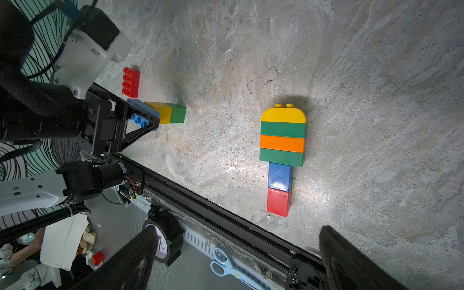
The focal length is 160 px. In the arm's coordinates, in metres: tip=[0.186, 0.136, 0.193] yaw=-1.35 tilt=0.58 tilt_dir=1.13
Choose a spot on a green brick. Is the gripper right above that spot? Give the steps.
Green brick: pixel (293, 130)
Going straight down, the gripper lands at: (288, 168)
Gap right in the image ≈ 0.006 m
Gap up in the image ≈ 0.051 m
Image right, in the arm's axes = (cos(yaw), sin(yaw)) = (cos(-1.35), sin(-1.35)) = (0.219, -0.976)
Image up, in the arm's axes = (-sin(yaw), cos(yaw)) = (0.976, 0.219)
Move = gap right × image right + gap up × image up = 0.006 × (0.219, -0.976) + 0.051 × (0.976, 0.219) = (0.051, 0.005) m
Target = tip + move = (0.186, 0.136) + (0.051, 0.005) = (0.237, 0.141) m
Distance to move = √(0.051² + 0.005²) = 0.051 m
Lined up (within 0.02 m)? 0.051 ≥ 0.02, so no
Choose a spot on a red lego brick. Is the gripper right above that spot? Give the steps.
Red lego brick: pixel (279, 198)
Going straight down, the gripper lands at: (288, 168)
Gap right in the image ≈ -0.011 m
Gap up in the image ≈ -0.047 m
Image right, in the arm's axes = (cos(yaw), sin(yaw)) = (cos(-1.35), sin(-1.35)) = (0.219, -0.976)
Image up, in the arm's axes = (-sin(yaw), cos(yaw)) = (0.976, 0.219)
Move = gap right × image right + gap up × image up = -0.011 × (0.219, -0.976) + (-0.047) × (0.976, 0.219) = (-0.048, 0.000) m
Target = tip + move = (0.186, 0.136) + (-0.048, 0.000) = (0.138, 0.136) m
Distance to move = √((-0.048)² + 0.000²) = 0.048 m
Lined up (within 0.02 m)? 0.048 ≥ 0.02, so no
